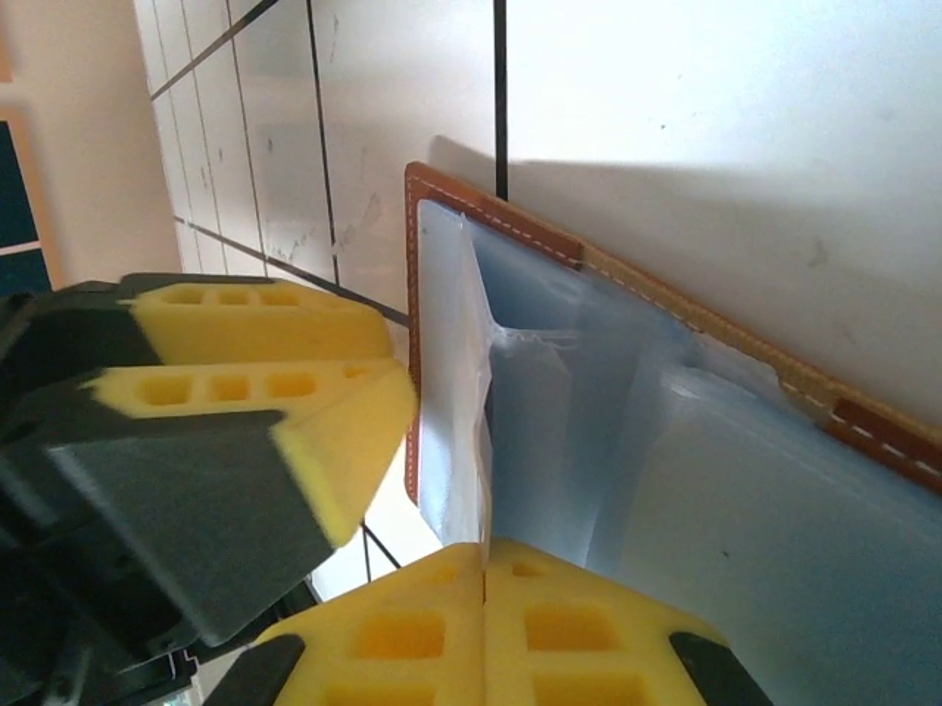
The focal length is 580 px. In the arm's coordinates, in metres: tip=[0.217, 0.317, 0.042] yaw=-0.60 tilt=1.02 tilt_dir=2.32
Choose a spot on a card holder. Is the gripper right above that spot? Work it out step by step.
Card holder: pixel (645, 449)
Spot straight below the gripper: (588, 529)
Error right in the picture ≈ 0.012 m
Error up in the picture ≈ 0.020 m
Picture right, in the arm's axes = (cos(yaw), sin(yaw)) = (cos(-0.60), sin(-0.60)) = (0.825, -0.565)
Picture up, in the arm's axes = (-sin(yaw), cos(yaw)) = (0.565, 0.825)
Move = error right · picture right + error up · picture up = 0.012 · (0.825, -0.565) + 0.020 · (0.565, 0.825) = (0.021, 0.010) m
Goal = tip + move = (0.217, 0.317) + (0.021, 0.010) = (0.238, 0.327) m
Distance to move = √(0.021² + 0.010²) = 0.023 m
Lined up (within 0.02 m)? 0.023 ≥ 0.02, so no
